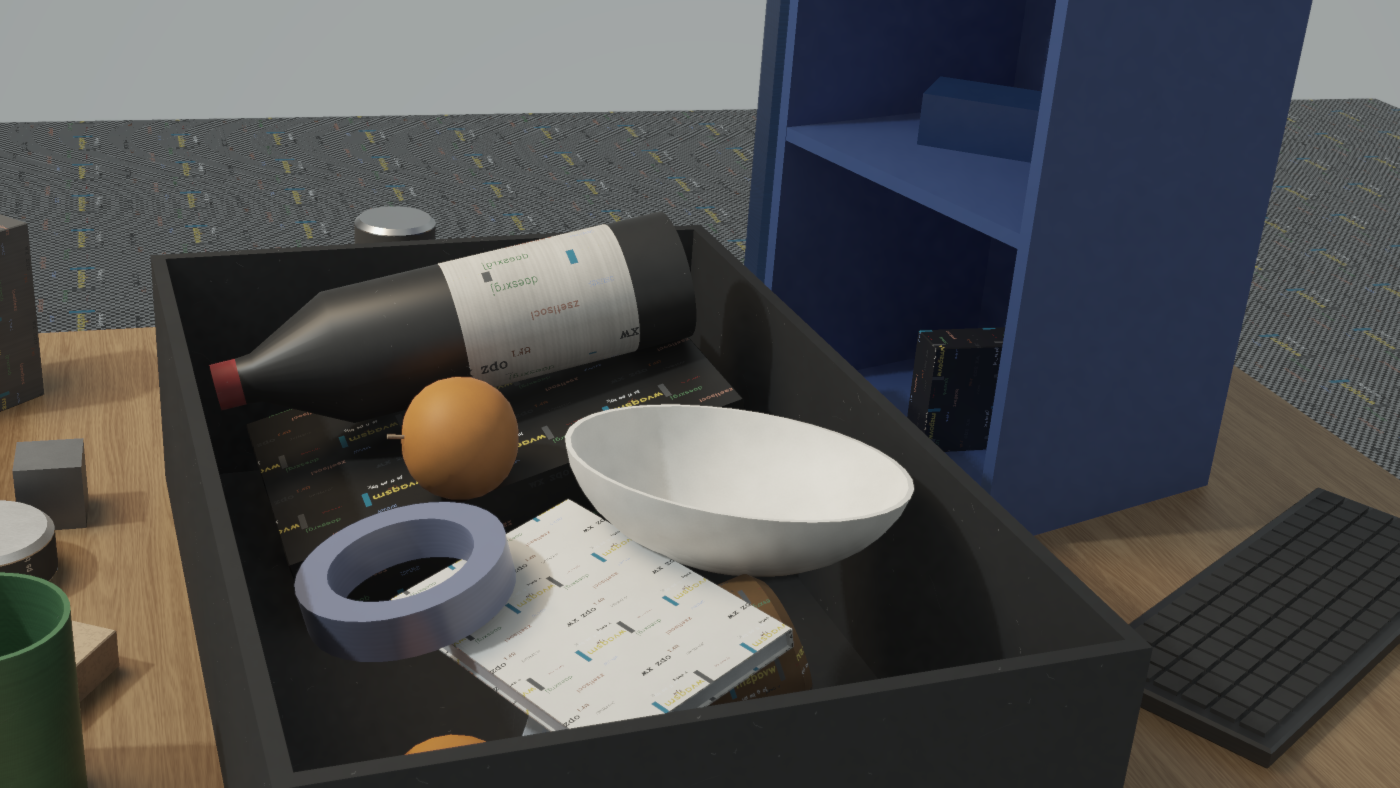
Answer this for the image: the book located at <609, 628> closer to the camera than the bowl located at <737, 482>?
Yes.
Answer this for the image: the spot at pixel <855, 117> closer to the camera than the spot at pixel <1168, 650>?
No.
Answer this for the image: the spot at pixel <894, 608> closer to the camera than the spot at pixel <1027, 458>?
Yes.
